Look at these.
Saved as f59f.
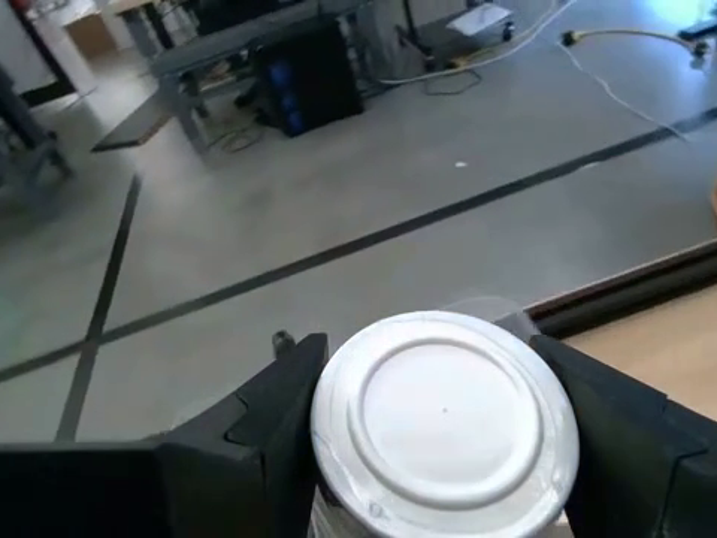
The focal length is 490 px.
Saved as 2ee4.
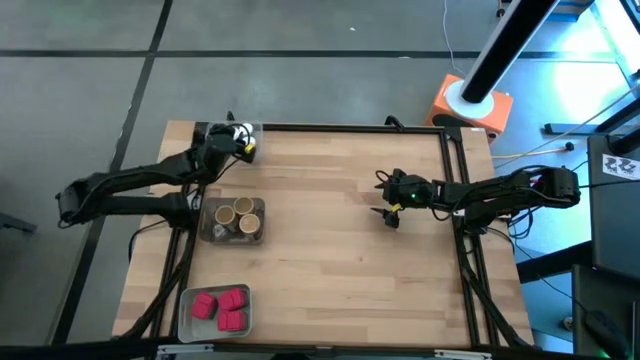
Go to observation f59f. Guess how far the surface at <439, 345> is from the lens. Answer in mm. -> 88
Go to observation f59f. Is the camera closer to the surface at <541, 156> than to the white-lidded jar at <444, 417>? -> no
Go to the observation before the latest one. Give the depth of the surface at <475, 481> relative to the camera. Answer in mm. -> 73
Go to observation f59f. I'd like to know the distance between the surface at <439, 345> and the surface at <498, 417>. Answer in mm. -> 16
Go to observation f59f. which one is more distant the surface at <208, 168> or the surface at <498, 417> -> surface at <208, 168>
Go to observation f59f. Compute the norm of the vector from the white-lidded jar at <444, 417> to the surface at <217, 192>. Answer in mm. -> 2582
